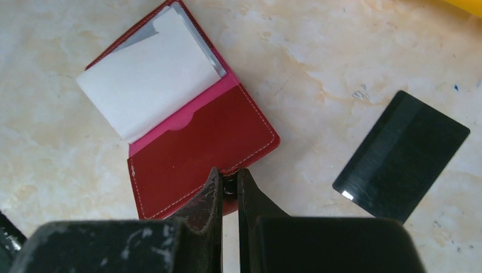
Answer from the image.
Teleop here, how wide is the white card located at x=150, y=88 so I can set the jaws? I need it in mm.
Probably around 57 millimetres.

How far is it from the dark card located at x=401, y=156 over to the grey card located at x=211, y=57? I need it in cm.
My estimate is 15.1 centimetres.

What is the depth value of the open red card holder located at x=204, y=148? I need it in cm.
Somewhere near 16.4 centimetres.

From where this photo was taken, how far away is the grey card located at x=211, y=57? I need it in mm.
177 millimetres from the camera.

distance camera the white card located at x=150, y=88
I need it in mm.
Estimated at 179 millimetres.

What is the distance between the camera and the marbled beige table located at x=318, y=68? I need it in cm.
18.3 centimetres, roughly.

